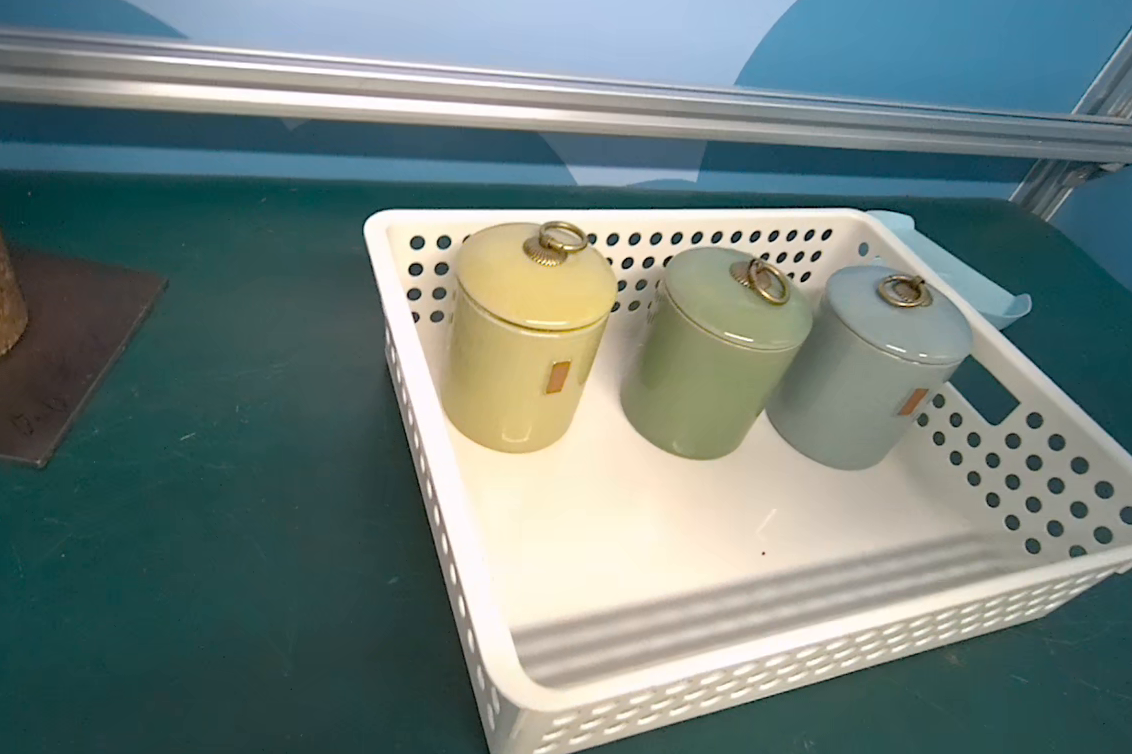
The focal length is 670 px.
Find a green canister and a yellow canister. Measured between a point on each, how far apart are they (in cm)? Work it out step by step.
Green canister: pixel (732, 316), depth ≈ 32.1 cm
Yellow canister: pixel (532, 275), depth ≈ 30.6 cm
Difference in the image plane ≈ 9.7 cm
Depth difference = 32.1 - 30.6 = 1.5 cm
Total distance = √(difference in the image plane² + depth difference²) = √(9.7² + 1.5²) = 9.8 cm
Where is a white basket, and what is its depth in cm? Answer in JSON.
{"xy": [665, 587], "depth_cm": 31.8}
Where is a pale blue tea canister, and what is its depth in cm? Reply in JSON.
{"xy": [892, 337], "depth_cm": 33.6}
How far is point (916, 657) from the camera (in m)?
0.32
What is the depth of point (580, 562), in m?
0.32
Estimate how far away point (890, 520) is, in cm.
37.2
